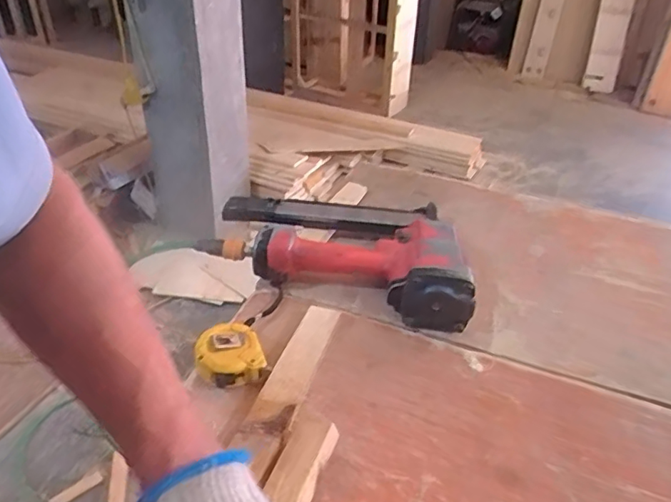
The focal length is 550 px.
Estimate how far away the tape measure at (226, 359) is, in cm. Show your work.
Opposite edges: (193, 354), (264, 355)
Actual span ≈ 7.0 cm
Apparent span = √((264 − 193)² + (355 − 354)²) = 71 px
Distance = focal length × actual span ÷ apparent span = 550 × 7.0 ÷ 71 = 54.2 cm
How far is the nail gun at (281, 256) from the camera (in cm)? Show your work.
Opposite edges: (222, 212), (476, 290)
Actual span ≈ 33.9 cm
Apparent span = √((476 − 222)² + (290 − 212)²) = 266 px
Distance = focal length × actual span ÷ apparent span = 550 × 33.9 ÷ 266 = 70.1 cm
